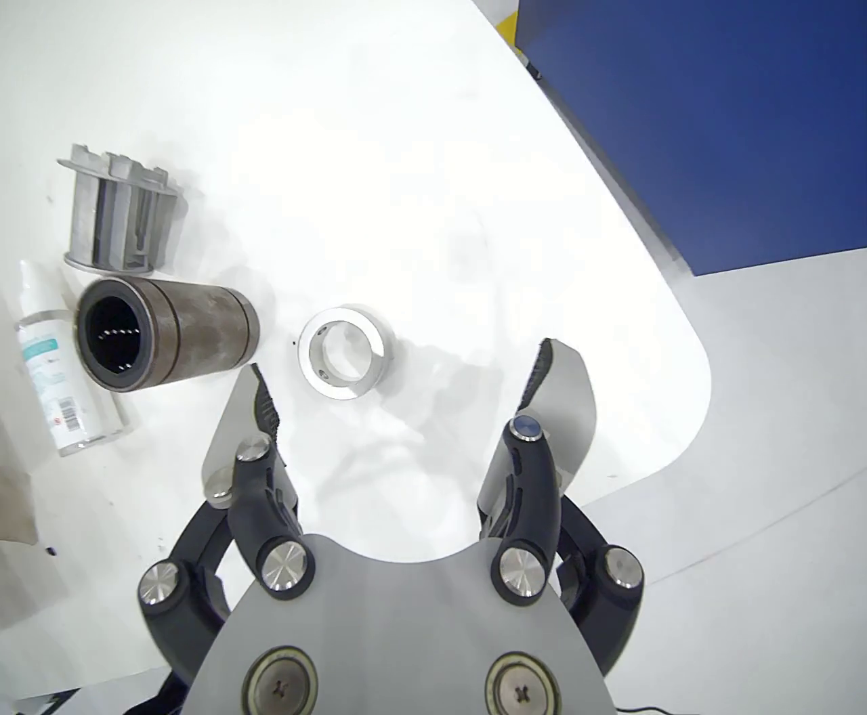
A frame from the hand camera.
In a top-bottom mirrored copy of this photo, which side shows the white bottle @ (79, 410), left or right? Left
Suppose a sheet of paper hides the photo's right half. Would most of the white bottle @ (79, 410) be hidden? No
